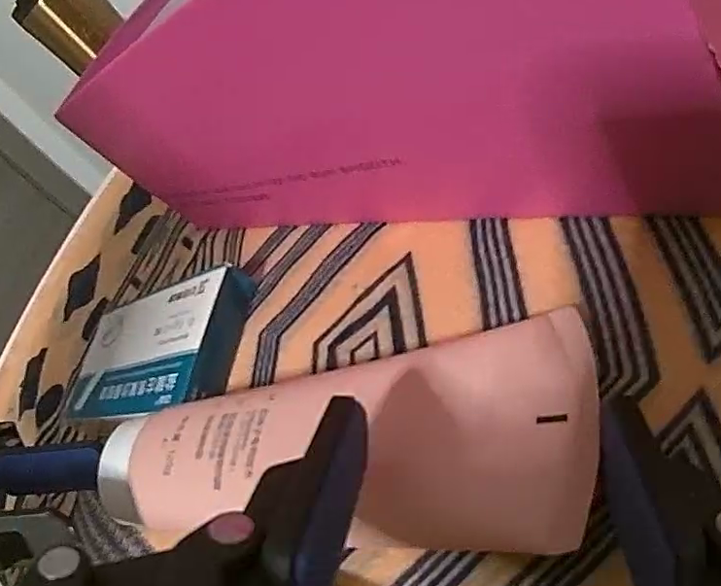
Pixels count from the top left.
Input: Work out how far the spot at pixel 204,324 is from the camera's viewpoint. Give it in cm.
Output: 22.5
Input: How long would a straight line from the spot at pixel 328,41 to the spot at pixel 60,128 be in cm?
Output: 138.6
Input: What's the distance to the spot at pixel 60,128 from the camera position in cm?
Output: 127.1
Input: Camera distance of the spot at pixel 328,41 in cm?
Output: 13.2
Input: is the spot at pixel 594,413 closer than 7.5 cm to the camera
Output: No
